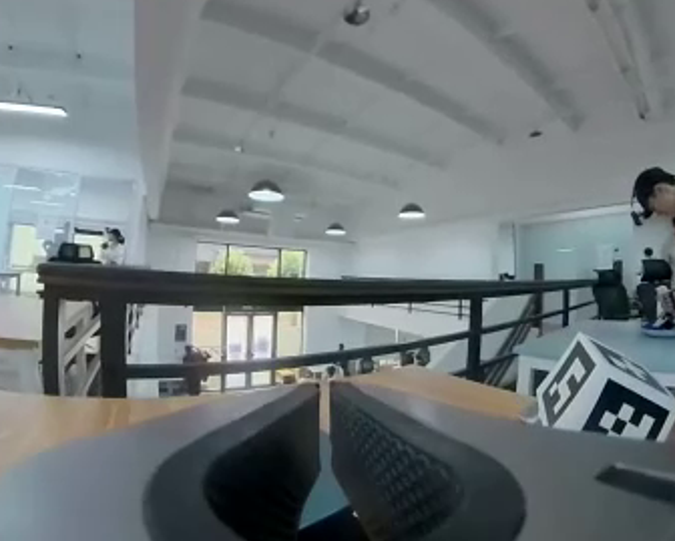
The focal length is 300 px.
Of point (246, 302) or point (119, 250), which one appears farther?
point (119, 250)

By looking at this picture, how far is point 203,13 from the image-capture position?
243.0 centimetres

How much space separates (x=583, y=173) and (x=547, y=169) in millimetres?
721

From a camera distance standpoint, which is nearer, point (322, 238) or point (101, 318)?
point (101, 318)

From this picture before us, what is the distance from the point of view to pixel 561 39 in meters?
2.529

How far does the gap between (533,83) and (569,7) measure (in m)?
1.270

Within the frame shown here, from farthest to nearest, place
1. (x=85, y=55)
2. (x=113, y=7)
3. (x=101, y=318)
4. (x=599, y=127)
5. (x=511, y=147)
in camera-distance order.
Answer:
(x=511, y=147)
(x=599, y=127)
(x=85, y=55)
(x=113, y=7)
(x=101, y=318)

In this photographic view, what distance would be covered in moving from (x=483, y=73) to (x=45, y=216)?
7064 millimetres

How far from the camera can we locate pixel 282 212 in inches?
263.21

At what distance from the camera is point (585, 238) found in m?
5.585

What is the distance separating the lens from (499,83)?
3.704m

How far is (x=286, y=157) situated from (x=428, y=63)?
330.8 cm

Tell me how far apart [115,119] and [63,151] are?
1066mm

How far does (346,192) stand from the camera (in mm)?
7268

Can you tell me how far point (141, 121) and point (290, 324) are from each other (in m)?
5.824

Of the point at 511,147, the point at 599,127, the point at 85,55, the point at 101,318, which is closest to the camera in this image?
the point at 101,318

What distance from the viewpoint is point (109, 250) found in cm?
420.6

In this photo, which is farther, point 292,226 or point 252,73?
point 292,226

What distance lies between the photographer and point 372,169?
6.792 meters

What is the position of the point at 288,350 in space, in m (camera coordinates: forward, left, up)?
(7.325, 1.185, -1.974)

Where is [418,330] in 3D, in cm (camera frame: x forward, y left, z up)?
(685.9, -185.0, -139.4)

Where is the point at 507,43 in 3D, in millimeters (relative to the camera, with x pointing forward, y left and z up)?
(2812, -2100, 2679)

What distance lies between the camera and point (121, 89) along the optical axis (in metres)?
3.625
